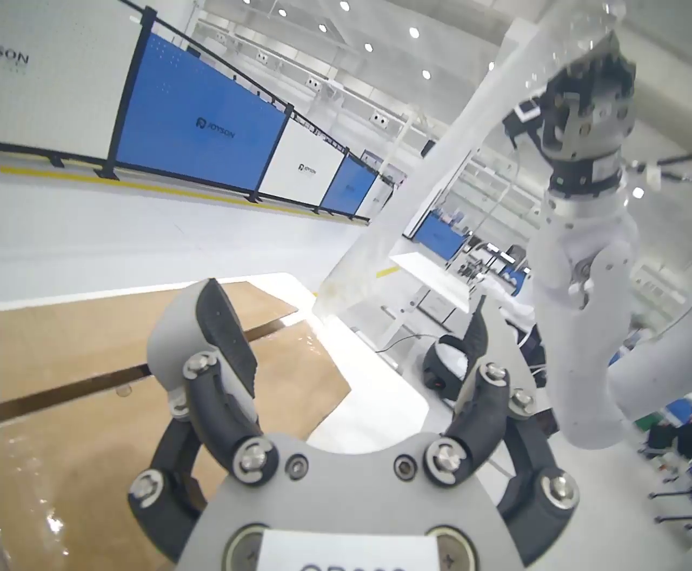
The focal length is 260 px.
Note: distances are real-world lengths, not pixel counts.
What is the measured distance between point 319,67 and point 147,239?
6.396m

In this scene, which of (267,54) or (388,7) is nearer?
(388,7)

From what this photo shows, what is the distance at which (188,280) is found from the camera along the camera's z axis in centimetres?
144.9

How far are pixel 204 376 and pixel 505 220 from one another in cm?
699.8

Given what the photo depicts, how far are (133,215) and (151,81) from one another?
3.083ft

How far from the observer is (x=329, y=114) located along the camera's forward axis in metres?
5.827

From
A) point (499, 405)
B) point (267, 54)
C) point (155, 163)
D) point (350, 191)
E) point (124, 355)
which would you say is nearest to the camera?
point (499, 405)

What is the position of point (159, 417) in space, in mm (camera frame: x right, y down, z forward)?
(-149, 101, 189)

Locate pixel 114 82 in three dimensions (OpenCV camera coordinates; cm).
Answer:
(-152.3, -129.2, 148.7)

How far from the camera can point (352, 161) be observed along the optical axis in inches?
155.46

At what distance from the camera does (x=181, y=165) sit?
7.092ft

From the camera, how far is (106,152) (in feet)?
5.577

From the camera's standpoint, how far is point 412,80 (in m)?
5.548

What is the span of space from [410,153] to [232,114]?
483.5 cm

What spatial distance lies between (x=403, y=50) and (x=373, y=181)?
122.88 inches

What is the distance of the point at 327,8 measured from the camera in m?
4.997

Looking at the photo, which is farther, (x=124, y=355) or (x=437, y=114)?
(x=437, y=114)

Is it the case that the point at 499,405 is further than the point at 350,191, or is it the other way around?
the point at 350,191

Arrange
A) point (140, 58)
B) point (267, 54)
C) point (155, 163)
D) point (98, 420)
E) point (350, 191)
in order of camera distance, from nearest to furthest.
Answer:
point (98, 420), point (140, 58), point (155, 163), point (350, 191), point (267, 54)

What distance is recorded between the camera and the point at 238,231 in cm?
225.3

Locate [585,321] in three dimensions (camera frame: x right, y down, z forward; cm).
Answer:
(27.7, 4.4, 29.4)

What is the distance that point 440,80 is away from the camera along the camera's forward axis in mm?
5253

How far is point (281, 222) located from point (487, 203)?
16.530ft
